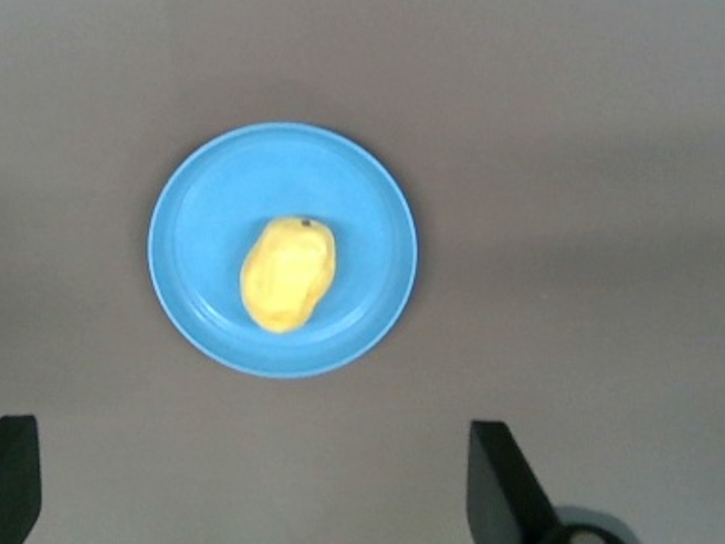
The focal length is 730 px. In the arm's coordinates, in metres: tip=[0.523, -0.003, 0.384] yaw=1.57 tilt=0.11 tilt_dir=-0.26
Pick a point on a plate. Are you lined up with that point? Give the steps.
Plate: pixel (259, 172)
Where the gripper would land: (302, 139)
Gap right in the image ≈ -0.032 m
Gap up in the image ≈ -0.025 m
Image right, in the arm's axes = (cos(yaw), sin(yaw)) = (cos(1.57), sin(1.57)) = (0.001, 1.000)
Image up, in the arm's axes = (-sin(yaw), cos(yaw)) = (-1.000, 0.001)
Move = gap right × image right + gap up × image up = -0.032 × (0.001, 1.000) + (-0.025) × (-1.000, 0.001) = (0.025, -0.032) m
Target = tip + move = (0.523, -0.003) + (0.025, -0.032) = (0.548, -0.035) m
Distance to move = √(0.025² + (-0.032)²) = 0.041 m
Lined up (within 0.02 m)? 0.041 ≥ 0.02, so no
